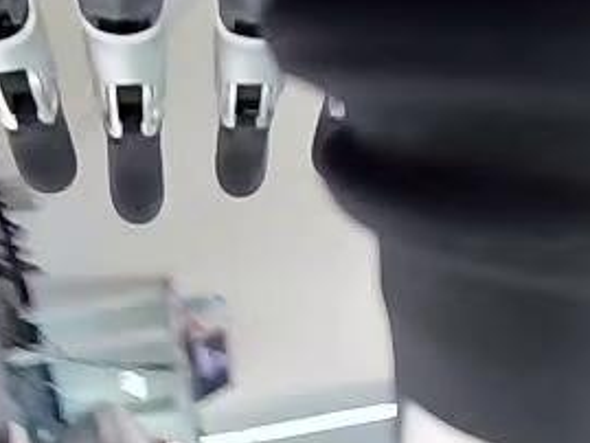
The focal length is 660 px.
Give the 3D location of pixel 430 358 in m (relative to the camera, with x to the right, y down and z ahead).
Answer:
(0.013, 0.013, 0.065)

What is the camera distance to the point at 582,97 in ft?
0.18

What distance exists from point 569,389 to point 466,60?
3.1 centimetres

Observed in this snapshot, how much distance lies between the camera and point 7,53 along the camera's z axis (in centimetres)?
13.4

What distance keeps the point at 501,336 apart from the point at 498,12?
0.03 meters

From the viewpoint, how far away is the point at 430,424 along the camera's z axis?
70 mm

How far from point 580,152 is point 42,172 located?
0.14 metres

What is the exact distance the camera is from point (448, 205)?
0.182ft

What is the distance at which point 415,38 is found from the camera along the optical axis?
0.05m

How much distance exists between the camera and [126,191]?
0.18 meters

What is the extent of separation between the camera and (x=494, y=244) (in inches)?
2.16

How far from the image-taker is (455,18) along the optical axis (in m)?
0.05

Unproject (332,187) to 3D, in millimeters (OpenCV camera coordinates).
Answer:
(4, -3, 68)

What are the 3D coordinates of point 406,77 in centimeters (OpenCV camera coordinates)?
(0.8, -1.1, 5.4)

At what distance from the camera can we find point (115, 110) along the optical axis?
0.15m
